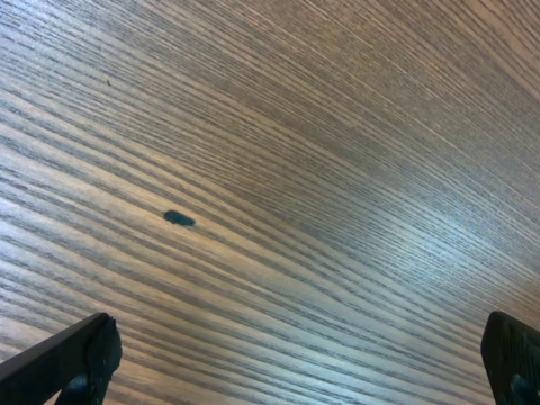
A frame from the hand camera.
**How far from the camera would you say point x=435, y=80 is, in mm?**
168 mm

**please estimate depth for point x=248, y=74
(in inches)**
5.9 in

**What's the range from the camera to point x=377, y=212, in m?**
0.179 m

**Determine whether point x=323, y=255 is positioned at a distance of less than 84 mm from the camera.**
no

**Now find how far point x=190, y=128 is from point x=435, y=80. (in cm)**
11.6 cm

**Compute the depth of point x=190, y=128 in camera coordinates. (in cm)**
15.2 cm

